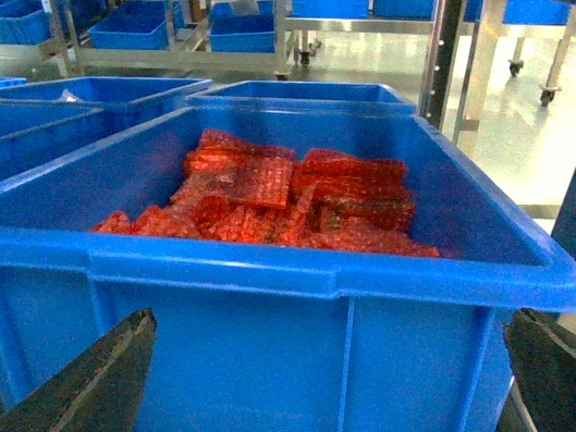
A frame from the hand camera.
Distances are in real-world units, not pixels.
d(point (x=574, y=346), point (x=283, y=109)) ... 23.6 inches.
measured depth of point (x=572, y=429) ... 3.1 inches.
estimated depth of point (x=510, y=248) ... 10.0 inches.
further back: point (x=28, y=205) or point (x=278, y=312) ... Point (x=28, y=205).
